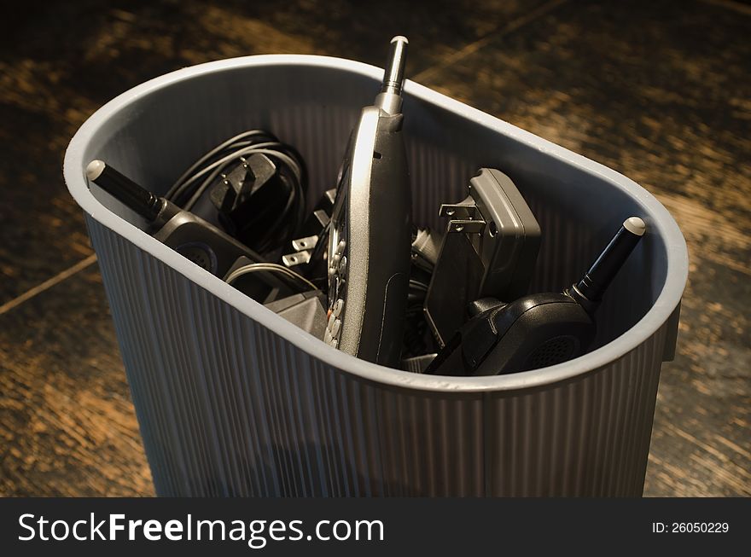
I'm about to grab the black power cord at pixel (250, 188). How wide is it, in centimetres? I'd say 7.7 centimetres.
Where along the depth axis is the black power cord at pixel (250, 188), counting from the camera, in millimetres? It's roughly 942 millimetres from the lens.
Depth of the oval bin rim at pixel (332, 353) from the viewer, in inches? I'd estimate 28.8 inches.
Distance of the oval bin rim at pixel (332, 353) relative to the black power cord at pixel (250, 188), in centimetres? About 23.8 centimetres apart.
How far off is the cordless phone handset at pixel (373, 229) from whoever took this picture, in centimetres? Its depth is about 82.3 centimetres.
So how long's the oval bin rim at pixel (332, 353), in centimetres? That's around 32.0 centimetres.
